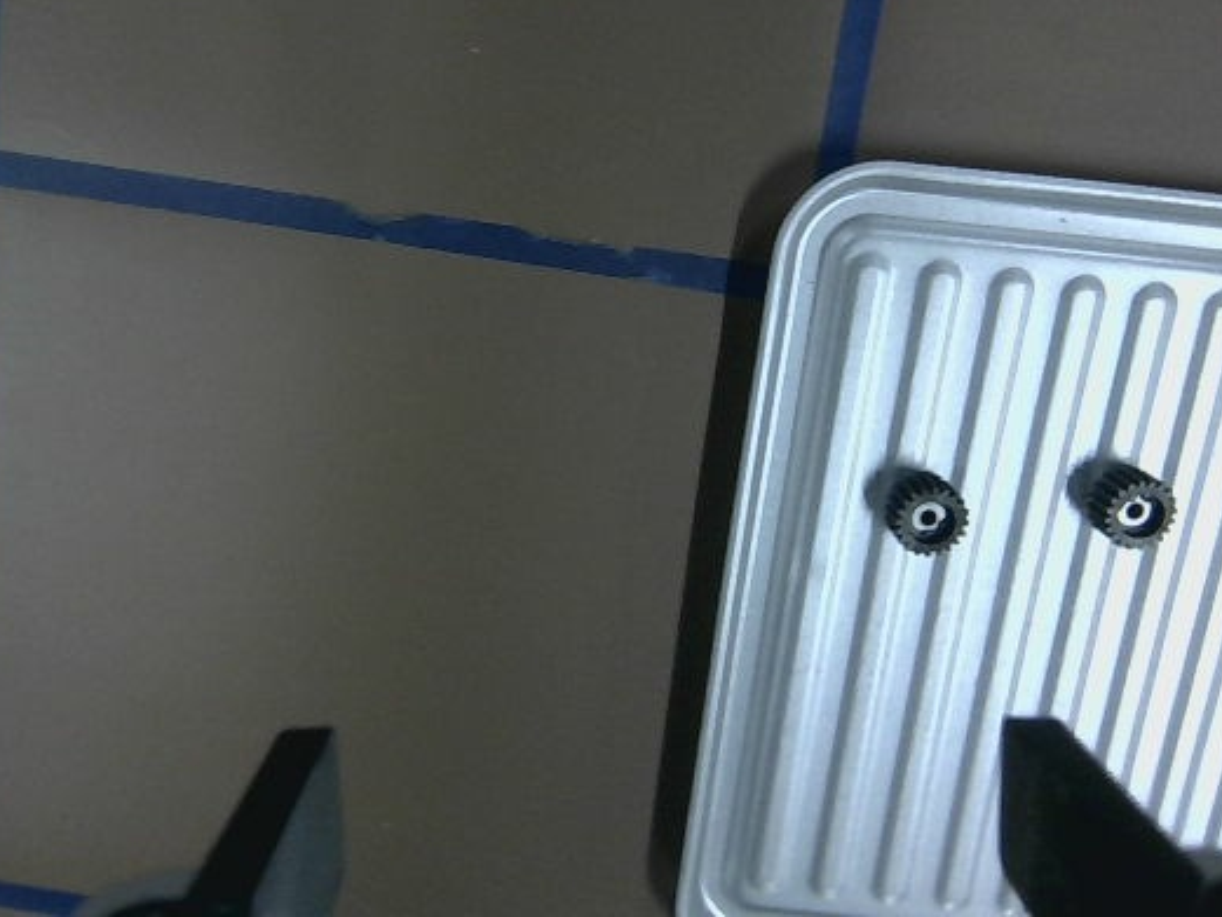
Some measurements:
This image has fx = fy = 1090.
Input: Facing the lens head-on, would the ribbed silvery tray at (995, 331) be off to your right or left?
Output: left
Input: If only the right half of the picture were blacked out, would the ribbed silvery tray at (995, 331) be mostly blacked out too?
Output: yes
